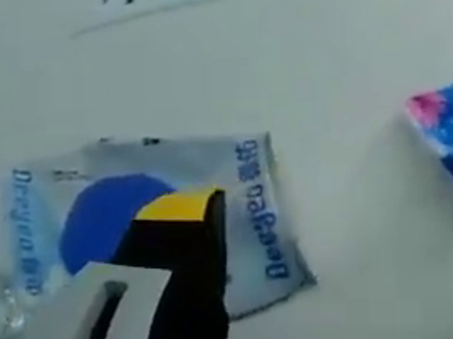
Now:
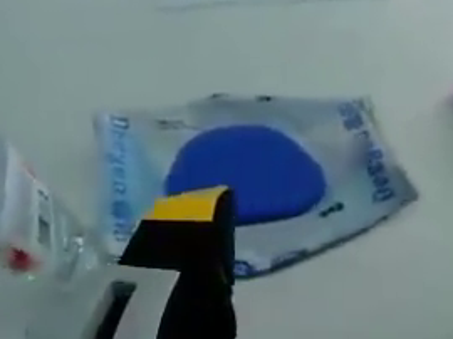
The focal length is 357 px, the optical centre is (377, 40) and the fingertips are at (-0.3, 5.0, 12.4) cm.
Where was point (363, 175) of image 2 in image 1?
[255, 244]
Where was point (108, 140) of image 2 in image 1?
[11, 196]
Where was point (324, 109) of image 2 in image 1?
[221, 151]
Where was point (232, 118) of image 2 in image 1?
[120, 166]
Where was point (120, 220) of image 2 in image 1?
[31, 275]
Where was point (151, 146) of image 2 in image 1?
[50, 200]
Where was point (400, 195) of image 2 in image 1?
[296, 276]
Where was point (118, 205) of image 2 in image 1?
[26, 261]
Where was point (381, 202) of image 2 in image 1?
[275, 280]
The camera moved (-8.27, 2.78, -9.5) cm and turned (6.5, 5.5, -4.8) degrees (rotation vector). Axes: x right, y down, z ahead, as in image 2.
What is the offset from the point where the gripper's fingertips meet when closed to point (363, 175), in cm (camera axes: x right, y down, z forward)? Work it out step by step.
Same point in image 1: (255, 244)
Lens distortion: too large to triangulate
Depth ~ 24.1 cm
Right of the camera ~ -1.0 cm
Down from the camera ~ 9.6 cm
From the fingertips = (right, down, depth) - fingertips = (-1.0, 9.6, 24.1) - (-0.3, 5.0, 12.4) = (-0.7, 4.6, 11.7) cm
Between the fingers? no
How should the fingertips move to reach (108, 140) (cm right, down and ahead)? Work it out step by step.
Same point in image 1: (11, 196)
Lens distortion: too large to triangulate
Depth ~ 18.1 cm
Right of the camera ~ -18.0 cm
Down from the camera ~ 6.6 cm
From the fingertips = (right, down, depth) - fingertips = (-18.0, 6.6, 18.1) - (-0.3, 5.0, 12.4) = (-17.7, 1.6, 5.7) cm
Between the fingers? no
